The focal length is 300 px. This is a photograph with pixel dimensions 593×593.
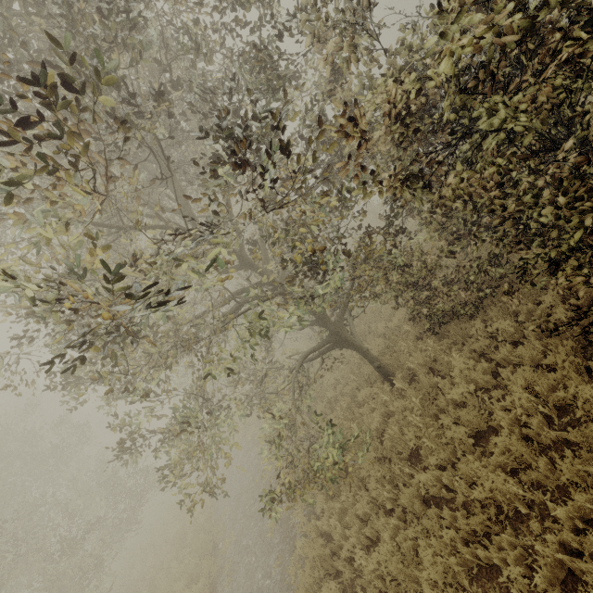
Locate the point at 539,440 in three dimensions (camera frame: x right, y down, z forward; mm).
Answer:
(3746, 2219, 4566)

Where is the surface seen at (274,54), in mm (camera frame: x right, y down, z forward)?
(-437, -4865, 5953)

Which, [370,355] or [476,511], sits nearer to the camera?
[476,511]

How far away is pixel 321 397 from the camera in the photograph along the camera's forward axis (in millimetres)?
10836

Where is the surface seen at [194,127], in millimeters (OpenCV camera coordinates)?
(-2954, -4879, 8555)

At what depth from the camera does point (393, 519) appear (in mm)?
5527

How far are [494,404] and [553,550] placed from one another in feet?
7.41

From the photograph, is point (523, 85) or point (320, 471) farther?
point (320, 471)

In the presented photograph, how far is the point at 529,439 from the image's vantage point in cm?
479

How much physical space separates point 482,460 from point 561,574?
168 centimetres

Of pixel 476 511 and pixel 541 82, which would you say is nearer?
pixel 541 82

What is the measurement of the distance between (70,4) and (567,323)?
7.78 meters

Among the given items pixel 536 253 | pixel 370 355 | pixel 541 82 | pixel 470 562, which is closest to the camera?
pixel 541 82

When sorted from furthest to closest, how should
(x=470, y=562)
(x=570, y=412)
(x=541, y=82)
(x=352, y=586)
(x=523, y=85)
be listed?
1. (x=352, y=586)
2. (x=570, y=412)
3. (x=470, y=562)
4. (x=523, y=85)
5. (x=541, y=82)

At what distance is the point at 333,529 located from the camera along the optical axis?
620 centimetres

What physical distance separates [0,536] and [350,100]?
653 inches

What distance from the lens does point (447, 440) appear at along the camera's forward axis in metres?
5.43

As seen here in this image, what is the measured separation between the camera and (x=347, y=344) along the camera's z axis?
25.9 ft

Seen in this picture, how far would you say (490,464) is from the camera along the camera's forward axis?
4.85 m

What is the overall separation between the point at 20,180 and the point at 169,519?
2015 centimetres

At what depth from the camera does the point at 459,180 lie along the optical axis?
8.94 ft

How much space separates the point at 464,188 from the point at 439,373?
5.50m

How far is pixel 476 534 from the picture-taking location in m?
4.52
